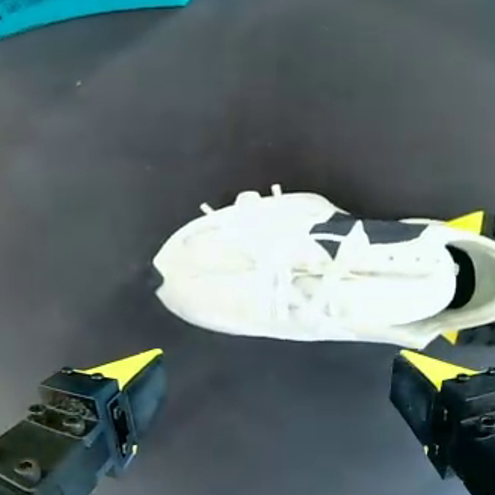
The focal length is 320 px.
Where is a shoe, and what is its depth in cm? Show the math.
Pixel: (273, 266)
Endpoints: (340, 340), (352, 217)
Apparent size = sqrt((352 - 340)^2 + (340 - 217)^2) = 124 px
Actual size: about 8.4 cm
Distance from the camera = focal length * actual size / apparent size = 320 * 8.4 / 124 = 21.7 cm
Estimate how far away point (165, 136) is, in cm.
26.0
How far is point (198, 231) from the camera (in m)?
0.210
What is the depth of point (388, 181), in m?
0.279
